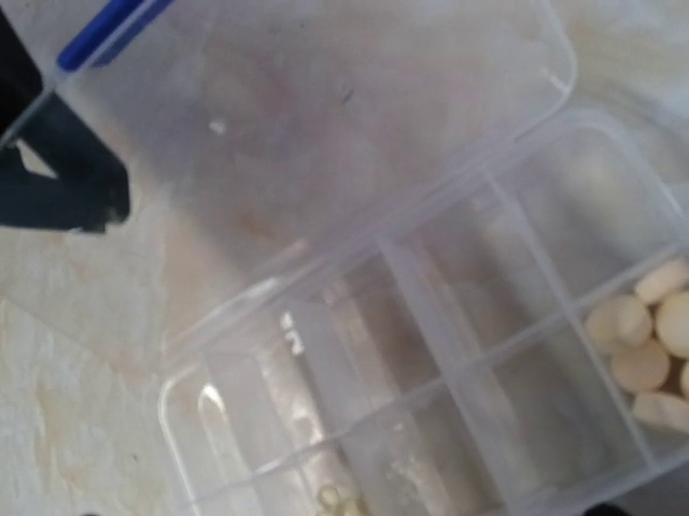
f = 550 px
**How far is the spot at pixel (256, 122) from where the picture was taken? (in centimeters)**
around 17.3 cm

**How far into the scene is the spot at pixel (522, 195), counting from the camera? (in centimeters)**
around 12.1 cm

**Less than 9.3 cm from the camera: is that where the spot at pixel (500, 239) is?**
no

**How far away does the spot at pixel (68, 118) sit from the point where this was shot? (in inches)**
around 4.3 in

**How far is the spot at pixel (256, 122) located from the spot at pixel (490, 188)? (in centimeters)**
around 8.2 cm

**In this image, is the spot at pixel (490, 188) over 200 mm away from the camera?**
no

